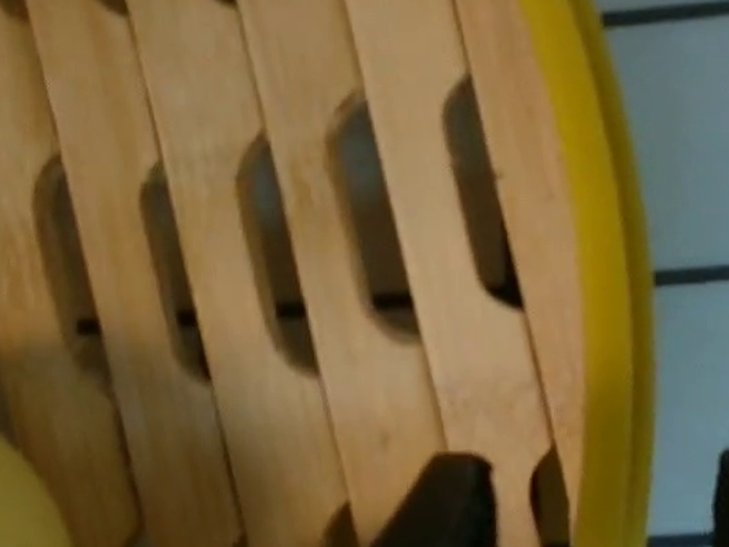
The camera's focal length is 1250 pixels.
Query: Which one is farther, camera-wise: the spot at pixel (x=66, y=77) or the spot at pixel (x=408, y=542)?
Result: spot at pixel (x=66, y=77)
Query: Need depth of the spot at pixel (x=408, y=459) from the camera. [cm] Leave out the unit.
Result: 16.6
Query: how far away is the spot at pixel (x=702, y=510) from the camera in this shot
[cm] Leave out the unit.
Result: 18.7
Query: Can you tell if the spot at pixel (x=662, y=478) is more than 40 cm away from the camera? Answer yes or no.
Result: No
